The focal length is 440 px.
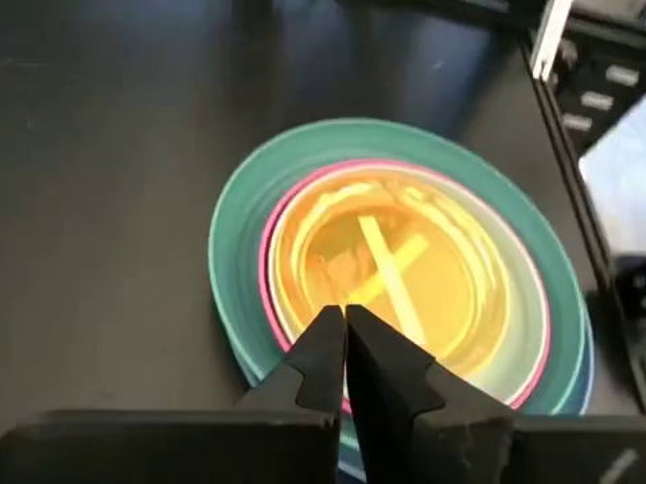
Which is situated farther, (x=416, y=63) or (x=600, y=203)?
(x=600, y=203)

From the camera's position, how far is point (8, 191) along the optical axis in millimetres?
300

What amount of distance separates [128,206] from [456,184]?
0.818ft

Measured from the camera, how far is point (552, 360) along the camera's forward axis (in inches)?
11.25

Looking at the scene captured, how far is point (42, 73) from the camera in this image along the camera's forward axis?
37.1cm

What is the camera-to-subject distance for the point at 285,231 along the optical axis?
0.286 m

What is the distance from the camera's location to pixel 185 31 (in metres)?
0.449

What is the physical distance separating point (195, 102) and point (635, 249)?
7.132ft

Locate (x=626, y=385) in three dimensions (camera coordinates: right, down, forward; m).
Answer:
(0.225, 0.107, 0.332)

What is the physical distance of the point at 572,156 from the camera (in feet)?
1.581

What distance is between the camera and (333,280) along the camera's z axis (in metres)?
0.290

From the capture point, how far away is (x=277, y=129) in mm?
398

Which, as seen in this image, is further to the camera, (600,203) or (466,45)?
(600,203)

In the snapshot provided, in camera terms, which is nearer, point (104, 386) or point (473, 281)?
point (104, 386)

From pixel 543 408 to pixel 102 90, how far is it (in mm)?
415

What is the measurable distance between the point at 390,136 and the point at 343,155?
0.048m

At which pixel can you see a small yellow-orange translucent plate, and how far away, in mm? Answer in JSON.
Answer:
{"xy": [384, 262], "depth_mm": 303}

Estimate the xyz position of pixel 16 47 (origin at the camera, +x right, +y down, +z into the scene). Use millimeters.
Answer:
(-279, -178, 380)
